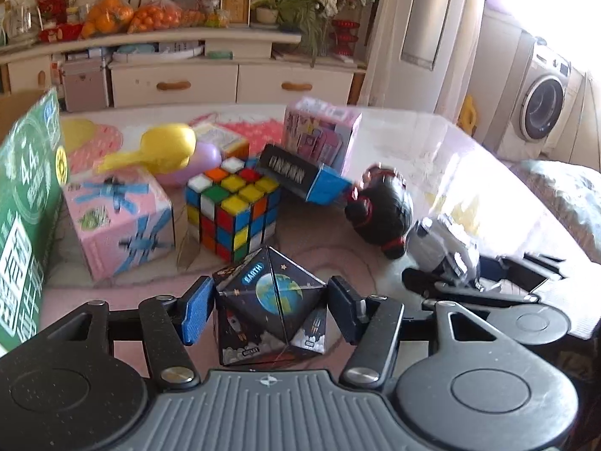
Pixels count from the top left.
> From the camera's own point of view, is the tall green carton at (14, 210) toward its right or left?
left
> Which side of the frame, left or right, is free of the yellow toy at (162, 150)?
right
> Placing a thin print of this photo face up on a lightbox and looking down, which side would the tall green carton at (14, 210) appear on: right or left?
left
